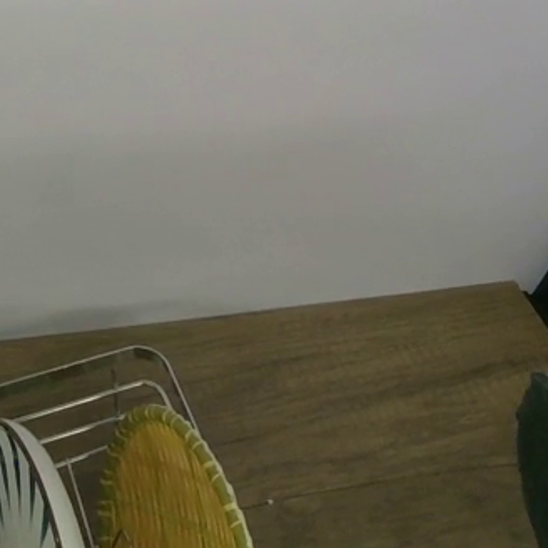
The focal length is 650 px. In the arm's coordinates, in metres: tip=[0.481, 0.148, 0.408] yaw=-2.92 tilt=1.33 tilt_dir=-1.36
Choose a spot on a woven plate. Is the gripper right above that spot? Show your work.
Woven plate: at (171, 522)
Going straight down, the gripper lands: below the image
Gap right in the image ≈ -0.006 m
Gap up in the image ≈ 0.102 m
Image right, in the arm's axes = (cos(yaw), sin(yaw)) = (cos(-2.92), sin(-2.92)) = (-0.976, -0.220)
Image up, in the arm's axes = (-sin(yaw), cos(yaw)) = (0.220, -0.976)
Move = gap right × image right + gap up × image up = -0.006 × (-0.976, -0.220) + 0.102 × (0.220, -0.976) = (0.028, -0.098) m
Goal = tip + move = (0.481, 0.148) + (0.028, -0.098) = (0.509, 0.050) m
Length of the move = √(0.028² + (-0.098)²) = 0.102 m
Lined up (within 0.02 m)? 0.102 ≥ 0.02, so no
